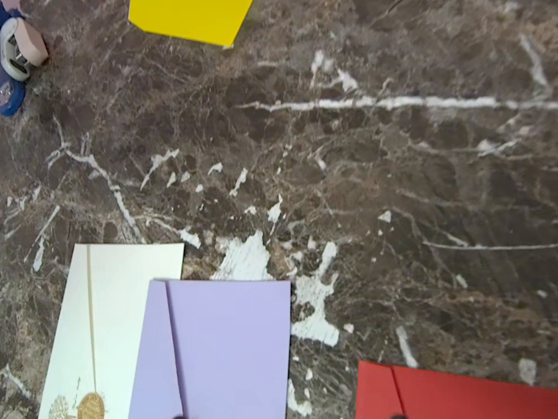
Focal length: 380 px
Input: Would the spot at pixel <535, 29> be farther from the viewpoint than the spot at pixel <526, 253>? (Y/N)
Output: Y
Input: Please estimate how far the spot at pixel <531, 211> lies from the spot at pixel <532, 417>. Answer in a sentence.
Output: The vector from the spot at pixel <531, 211> to the spot at pixel <532, 417> has a length of 8.9cm.
Input: How long would a straight line from the spot at pixel <208, 11> to the spot at pixel <490, 213> be? Answer in a sentence.
Output: The Euclidean distance from the spot at pixel <208, 11> to the spot at pixel <490, 213> measures 27.1cm.
